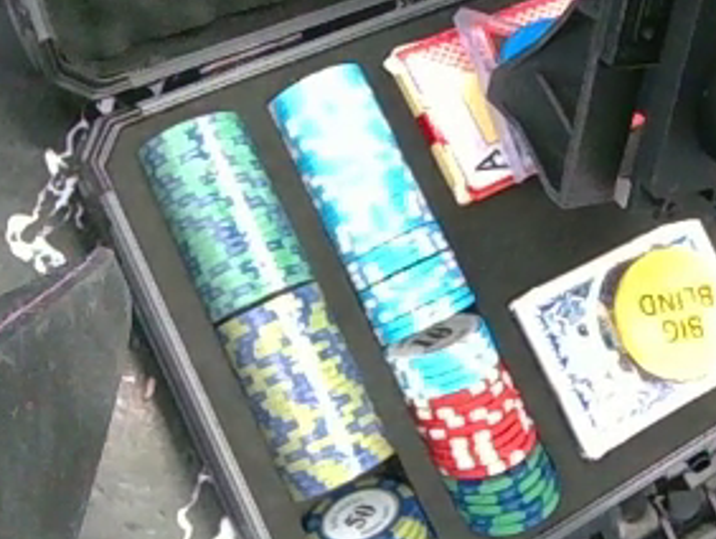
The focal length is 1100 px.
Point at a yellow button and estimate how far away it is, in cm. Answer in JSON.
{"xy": [671, 321], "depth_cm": 41.5}
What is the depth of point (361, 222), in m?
0.396
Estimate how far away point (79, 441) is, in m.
0.132
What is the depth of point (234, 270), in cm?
37.6
